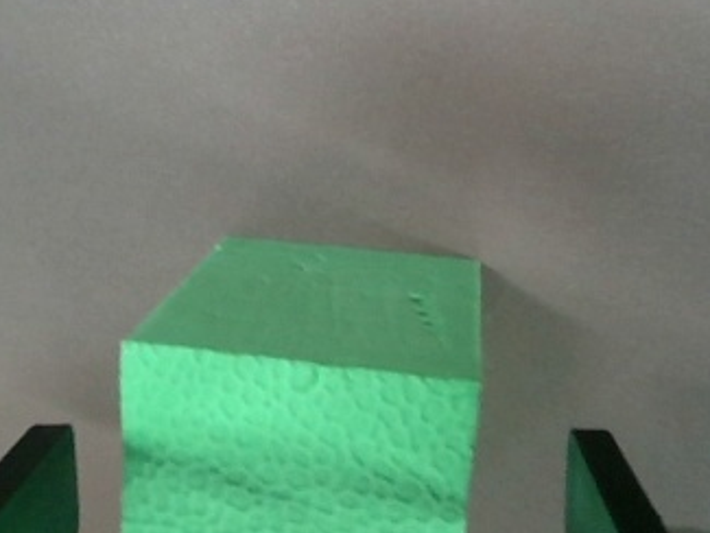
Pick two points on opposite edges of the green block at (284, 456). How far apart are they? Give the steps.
Physical size: about 5.8 cm
Opposite edges: (125, 442), (470, 473)
Size in pixels = sqrt((470 - 125)^2 + (473 - 442)^2) = 346 px
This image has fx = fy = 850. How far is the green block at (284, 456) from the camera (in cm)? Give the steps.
Distance from the camera = focal length * physical size / size in pixels = 850 * 5.8 / 346 = 14.2 cm
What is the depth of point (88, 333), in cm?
20.7
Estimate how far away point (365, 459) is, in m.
0.139
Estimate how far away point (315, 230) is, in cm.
19.6
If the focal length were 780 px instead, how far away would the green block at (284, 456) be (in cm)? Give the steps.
Distance from the camera = focal length * physical size / size in pixels = 780 * 5.8 / 346 = 13.1 cm
